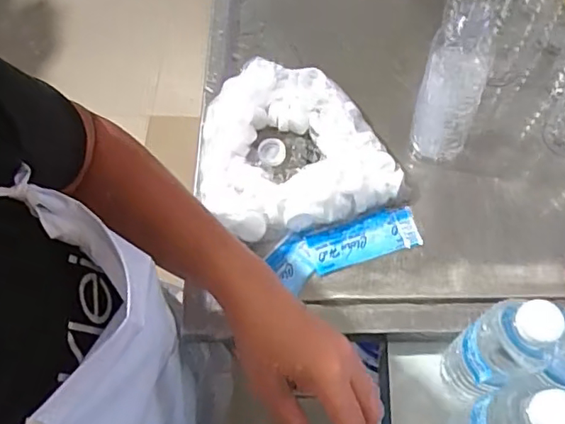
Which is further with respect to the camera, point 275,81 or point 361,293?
point 275,81

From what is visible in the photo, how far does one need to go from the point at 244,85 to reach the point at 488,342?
1.284 feet

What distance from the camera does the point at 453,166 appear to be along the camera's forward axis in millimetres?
646

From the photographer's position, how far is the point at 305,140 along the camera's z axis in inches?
25.63

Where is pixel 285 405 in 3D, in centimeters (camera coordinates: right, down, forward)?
(0.2, 12.9, 37.0)

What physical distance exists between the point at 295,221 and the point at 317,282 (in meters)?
0.069

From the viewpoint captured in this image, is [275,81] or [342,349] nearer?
[342,349]

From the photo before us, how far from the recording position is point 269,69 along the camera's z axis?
0.659m

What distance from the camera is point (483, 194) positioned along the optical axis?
24.40 inches

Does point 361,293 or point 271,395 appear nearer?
point 271,395

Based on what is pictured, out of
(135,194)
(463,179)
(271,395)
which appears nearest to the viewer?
(271,395)

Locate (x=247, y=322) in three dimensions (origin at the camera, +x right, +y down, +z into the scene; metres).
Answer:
(-0.024, 0.076, 0.382)

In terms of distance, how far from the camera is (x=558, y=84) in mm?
658

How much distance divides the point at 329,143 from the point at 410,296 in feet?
0.643

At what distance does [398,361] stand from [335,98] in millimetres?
303

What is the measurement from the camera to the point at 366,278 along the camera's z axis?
583mm

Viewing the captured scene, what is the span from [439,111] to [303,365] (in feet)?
1.047

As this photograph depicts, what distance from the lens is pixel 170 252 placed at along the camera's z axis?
0.435 meters

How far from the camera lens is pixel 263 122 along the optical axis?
0.654 metres

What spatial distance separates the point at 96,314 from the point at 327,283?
31.4cm

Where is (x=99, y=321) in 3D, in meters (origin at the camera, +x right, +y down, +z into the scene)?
(-0.099, 0.059, 0.307)

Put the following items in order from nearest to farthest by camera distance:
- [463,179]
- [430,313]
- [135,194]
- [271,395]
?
[271,395] < [135,194] < [430,313] < [463,179]

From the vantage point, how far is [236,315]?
388 mm
